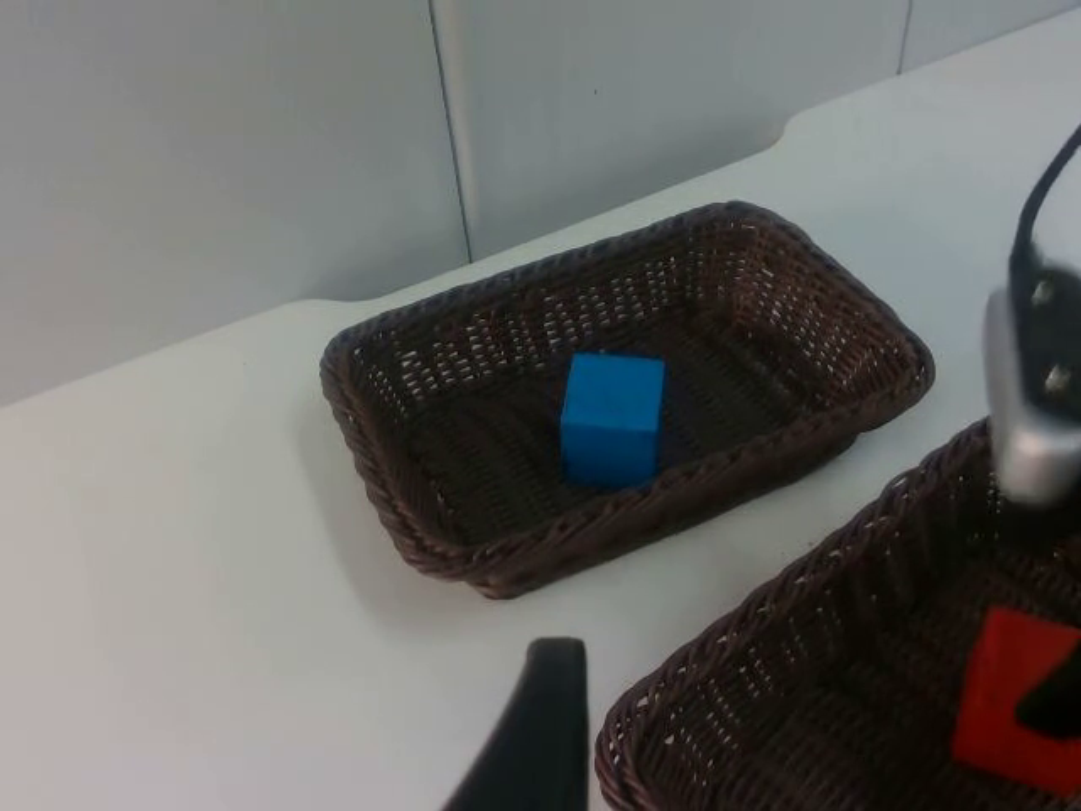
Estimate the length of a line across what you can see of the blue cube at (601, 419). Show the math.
Real span ≈ 5.0 cm
Edges: (561, 417), (660, 424)
Span in the image = √((660 − 561)² + (424 − 417)²) = 99 px
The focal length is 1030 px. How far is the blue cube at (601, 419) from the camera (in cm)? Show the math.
Depth = focal length × real span ÷ span in the image = 1030 × 5.0 ÷ 99 = 52.0 cm
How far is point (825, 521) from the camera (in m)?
0.551
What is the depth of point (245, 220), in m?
0.654
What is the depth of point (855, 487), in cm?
56.5
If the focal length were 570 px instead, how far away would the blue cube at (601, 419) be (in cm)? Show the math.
Depth = focal length × real span ÷ span in the image = 570 × 5.0 ÷ 99 = 28.8 cm
